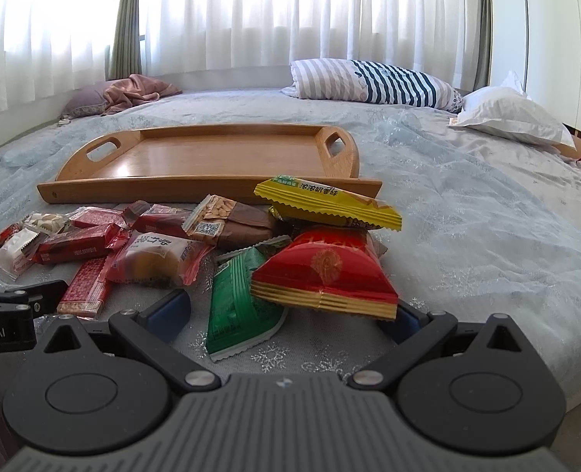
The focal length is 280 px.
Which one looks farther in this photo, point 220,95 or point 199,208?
point 220,95

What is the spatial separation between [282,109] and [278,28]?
39.37 inches

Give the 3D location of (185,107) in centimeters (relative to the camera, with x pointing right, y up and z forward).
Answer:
(-35.5, 43.3, 86.5)

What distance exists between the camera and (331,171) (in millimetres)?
298

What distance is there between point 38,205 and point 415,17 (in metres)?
1.974

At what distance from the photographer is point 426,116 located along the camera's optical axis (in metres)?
0.951

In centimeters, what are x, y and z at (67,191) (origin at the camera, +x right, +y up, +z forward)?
(-24.0, 4.6, 24.0)

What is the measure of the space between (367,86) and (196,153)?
1.060 m

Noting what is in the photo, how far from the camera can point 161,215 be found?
19.4cm

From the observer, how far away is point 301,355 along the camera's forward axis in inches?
4.77

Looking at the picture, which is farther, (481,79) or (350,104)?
(481,79)

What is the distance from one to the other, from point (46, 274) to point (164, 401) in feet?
0.593

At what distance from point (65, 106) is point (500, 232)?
168.1 cm

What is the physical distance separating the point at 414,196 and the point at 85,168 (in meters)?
0.396

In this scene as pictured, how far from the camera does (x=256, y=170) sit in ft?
1.018

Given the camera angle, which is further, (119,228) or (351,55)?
(351,55)

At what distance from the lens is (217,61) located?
147.0 cm

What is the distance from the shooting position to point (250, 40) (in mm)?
1414

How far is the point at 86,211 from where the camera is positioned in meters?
0.208

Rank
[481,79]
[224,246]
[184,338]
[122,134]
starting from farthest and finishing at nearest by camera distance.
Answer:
[481,79]
[122,134]
[224,246]
[184,338]

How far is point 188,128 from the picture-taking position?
0.442 m

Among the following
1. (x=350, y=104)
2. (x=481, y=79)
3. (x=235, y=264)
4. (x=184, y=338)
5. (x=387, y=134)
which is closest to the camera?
(x=184, y=338)

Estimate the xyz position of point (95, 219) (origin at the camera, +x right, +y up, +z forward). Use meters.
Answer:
(-0.158, 0.012, 0.195)
